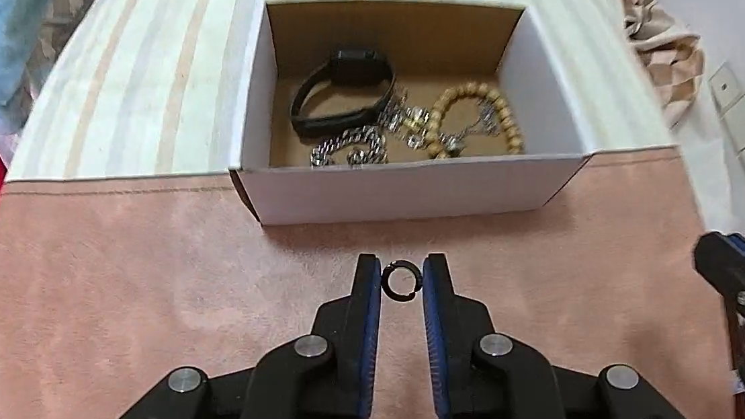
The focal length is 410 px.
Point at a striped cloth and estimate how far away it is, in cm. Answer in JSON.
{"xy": [140, 94], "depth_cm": 27.0}
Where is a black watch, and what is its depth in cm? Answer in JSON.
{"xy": [348, 66], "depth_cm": 27.2}
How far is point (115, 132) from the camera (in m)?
0.251
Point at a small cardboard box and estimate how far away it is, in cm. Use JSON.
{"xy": [438, 46], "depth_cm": 28.1}
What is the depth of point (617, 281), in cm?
24.0
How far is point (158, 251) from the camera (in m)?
0.215
